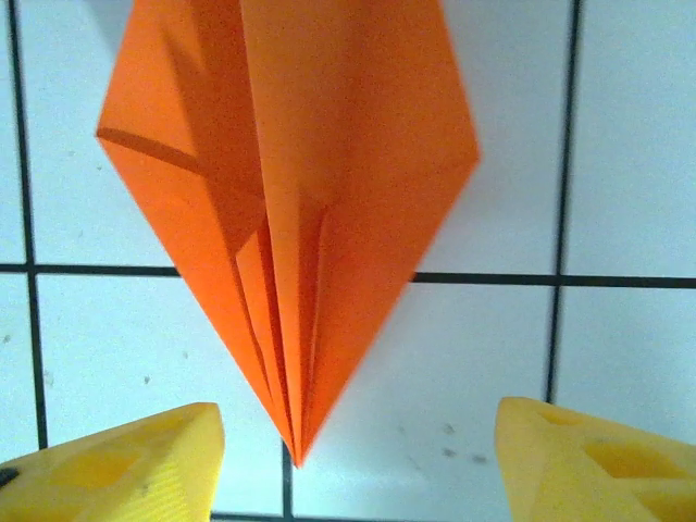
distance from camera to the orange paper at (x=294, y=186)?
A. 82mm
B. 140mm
B. 140mm
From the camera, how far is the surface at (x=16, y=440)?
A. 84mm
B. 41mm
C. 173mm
C. 173mm
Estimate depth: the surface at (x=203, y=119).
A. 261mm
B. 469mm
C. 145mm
C. 145mm
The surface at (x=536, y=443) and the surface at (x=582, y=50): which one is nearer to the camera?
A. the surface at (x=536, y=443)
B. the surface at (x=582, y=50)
A. the surface at (x=536, y=443)
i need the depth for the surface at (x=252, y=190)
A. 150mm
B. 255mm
A. 150mm
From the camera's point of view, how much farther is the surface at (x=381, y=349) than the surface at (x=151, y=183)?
22mm
